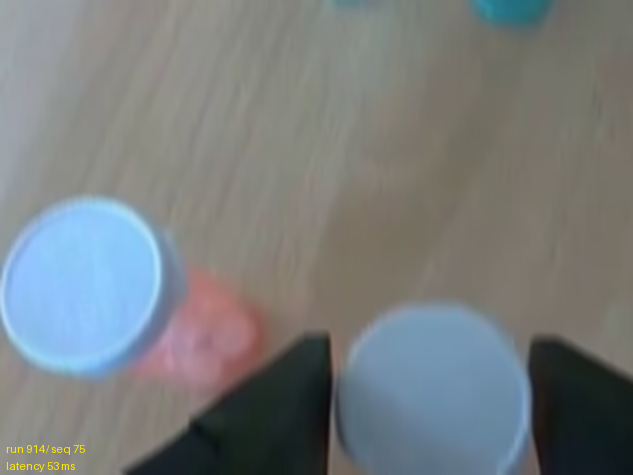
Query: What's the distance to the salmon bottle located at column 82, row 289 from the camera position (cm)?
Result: 10.7cm
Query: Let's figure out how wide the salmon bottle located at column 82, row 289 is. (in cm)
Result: 2.3cm
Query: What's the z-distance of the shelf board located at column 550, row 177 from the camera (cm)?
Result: 16.7cm
